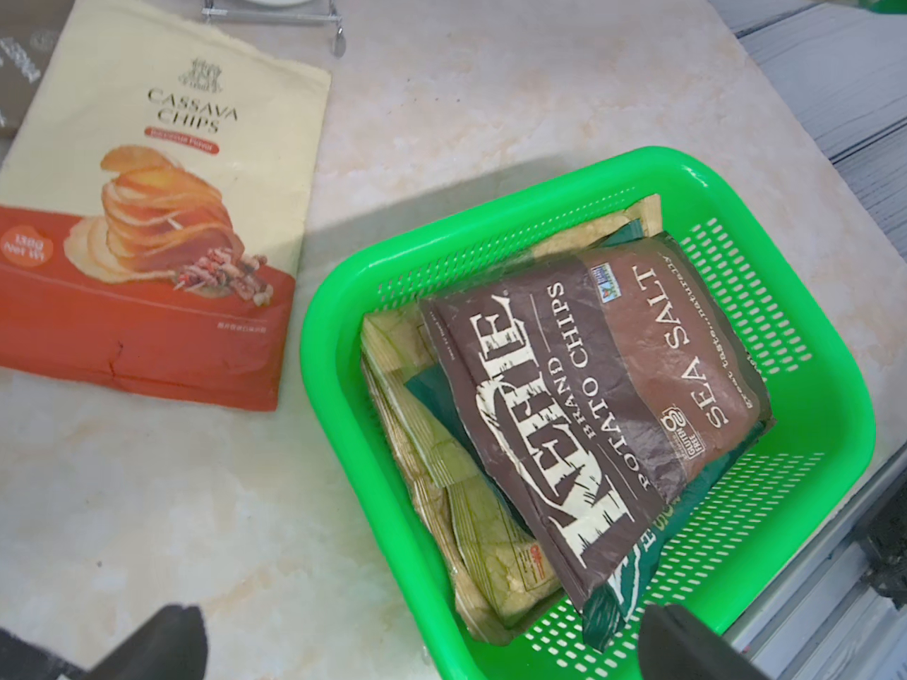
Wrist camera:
> How far ahead, along the approach direction, is the cream-and-orange chips bag at pixel (x=121, y=278) from the gripper fingers? A rough figure will do. Answer in a sentence.
In the gripper's forward direction, the gap from the tips to the cream-and-orange chips bag at pixel (x=121, y=278) measures 9 in.
> What left-right shift would put the TCP in line with the cream-and-orange chips bag at pixel (x=121, y=278)? A rough figure will do. Answer in a sentence.
Taken left-right from the claw, the cream-and-orange chips bag at pixel (x=121, y=278) is located 7 in left.
